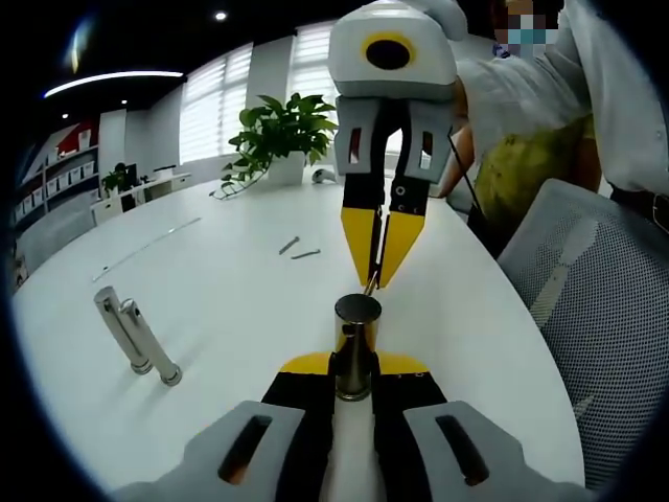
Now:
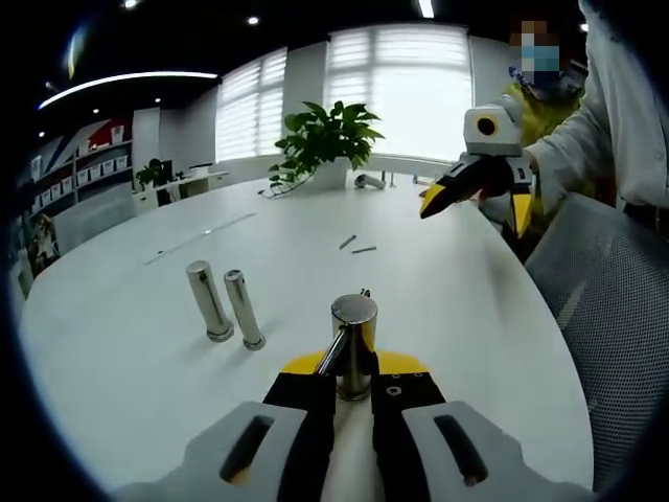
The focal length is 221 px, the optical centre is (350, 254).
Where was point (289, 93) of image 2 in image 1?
[252, 90]
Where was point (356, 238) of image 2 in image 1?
[300, 241]
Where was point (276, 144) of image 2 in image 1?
[230, 142]
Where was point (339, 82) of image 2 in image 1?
[303, 76]
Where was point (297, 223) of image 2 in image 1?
[241, 226]
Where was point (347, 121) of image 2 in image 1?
[304, 114]
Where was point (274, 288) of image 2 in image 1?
[200, 307]
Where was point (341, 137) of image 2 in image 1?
[297, 131]
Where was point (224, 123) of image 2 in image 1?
[188, 123]
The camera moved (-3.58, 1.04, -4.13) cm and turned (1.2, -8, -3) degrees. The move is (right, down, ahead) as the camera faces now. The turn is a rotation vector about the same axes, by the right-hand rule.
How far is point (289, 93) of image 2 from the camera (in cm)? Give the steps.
Match in image 1: (252, 90)
Lens distortion: too large to triangulate
Depth ≈ 231.2 cm
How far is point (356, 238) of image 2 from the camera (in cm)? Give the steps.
Match in image 1: (300, 241)
Lens distortion: small
With the camera's turn undone = (300, 241) rotated by (-1.2, 8, 3) degrees = (332, 244)
Parallax in x = 332 − 356 = -24 px
Pixels from centre = 332 − 350 = -18 px
Depth = (focal length × move right − pixels from centre × move ahead) / parallax = (221 × (-3.58) − (-18) × (-4.13)) / (-24) = (-791.18 − 74.34) / (-24) = -865.52 / (-24) = 36.1 cm
